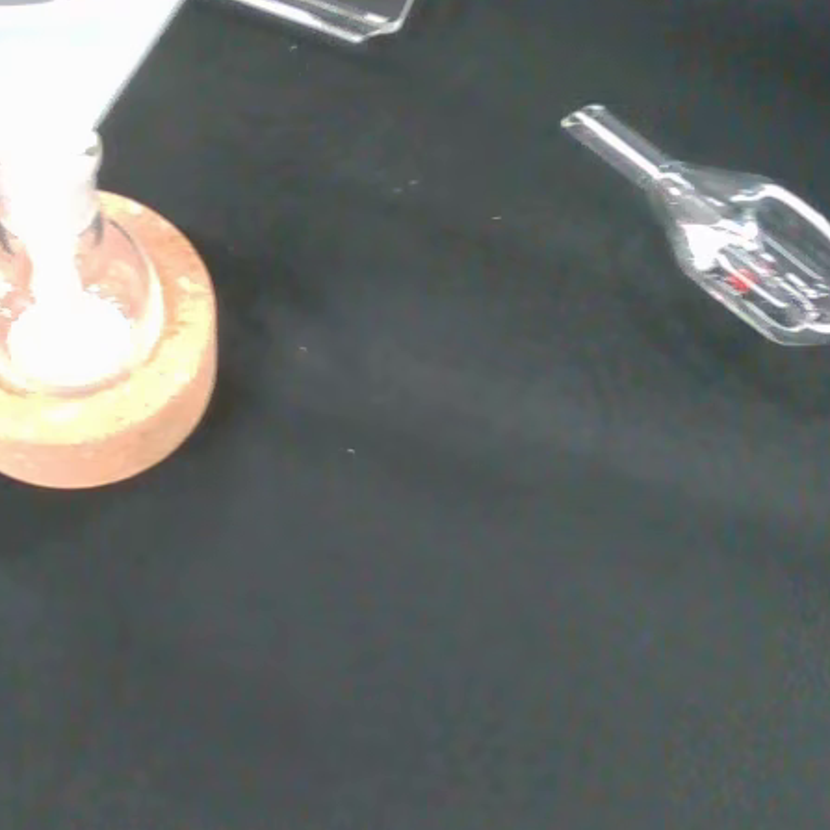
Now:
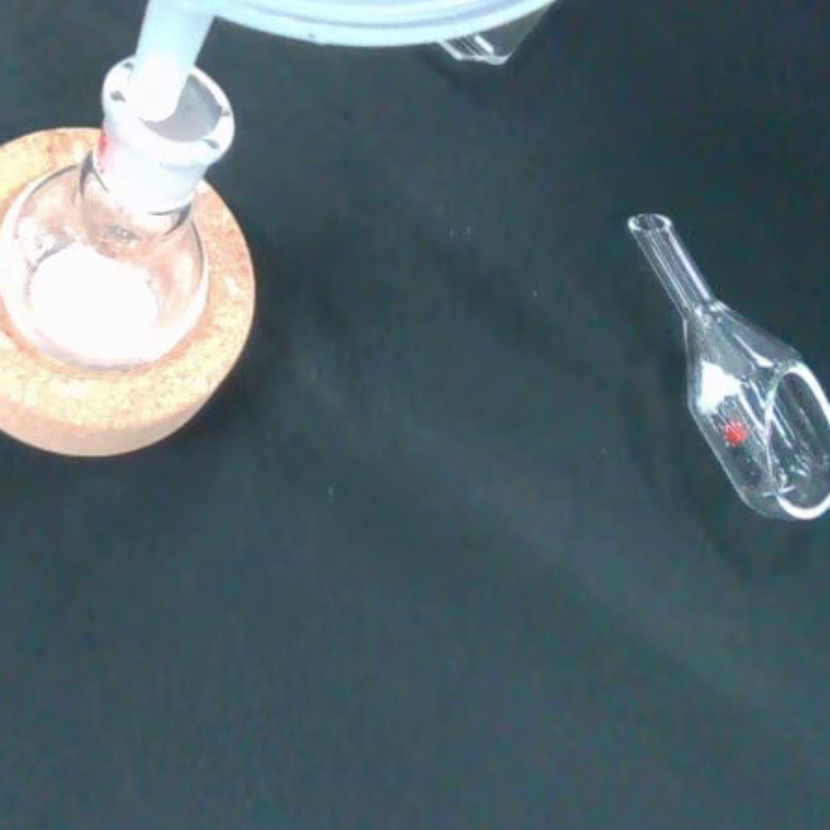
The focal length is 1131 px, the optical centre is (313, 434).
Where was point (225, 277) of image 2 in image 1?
[178, 277]
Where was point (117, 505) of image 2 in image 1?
[150, 519]
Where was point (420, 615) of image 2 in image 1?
[472, 539]
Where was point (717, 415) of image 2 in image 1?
[717, 269]
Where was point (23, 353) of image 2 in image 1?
[12, 396]
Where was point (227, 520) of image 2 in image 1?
[257, 504]
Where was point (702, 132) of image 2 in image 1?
[616, 27]
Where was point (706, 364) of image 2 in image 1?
[687, 226]
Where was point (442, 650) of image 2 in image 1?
[505, 566]
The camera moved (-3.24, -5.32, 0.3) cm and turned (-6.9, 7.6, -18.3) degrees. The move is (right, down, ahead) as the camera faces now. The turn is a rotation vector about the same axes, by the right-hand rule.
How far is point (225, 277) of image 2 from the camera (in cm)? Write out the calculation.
Match in image 1: (178, 277)
Lens distortion: small
Without the rotation = (178, 277) rotated by (6.9, -7.6, 18.3) degrees = (101, 71)
Parallax in y = 71 - 277 = -206 px
Pixels from centre = 71 - 434 = -363 px
Depth = (focal length * move down - pixels from centre * move ahead) / parallax = (1131 * (-5.32) - (-363) * 0.3) / (-206) = (-6016.92 - (-108.9)) / (-206) = -5908.02 / (-206) = 28.7 cm
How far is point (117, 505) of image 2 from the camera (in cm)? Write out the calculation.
Match in image 1: (150, 519)
Lens distortion: small
Without the rotation = (150, 519) rotated by (6.9, -7.6, 18.3) degrees = (-2, 304)
Parallax in y = 304 - 505 = -201 px
Pixels from centre = 304 - 434 = -130 px
Depth = (focal length * move down - pixels from centre * move ahead) / parallax = (1131 * (-5.32) - (-130) * 0.3) / (-201) = (-6016.92 - (-39)) / (-201) = -5977.92 / (-201) = 29.7 cm
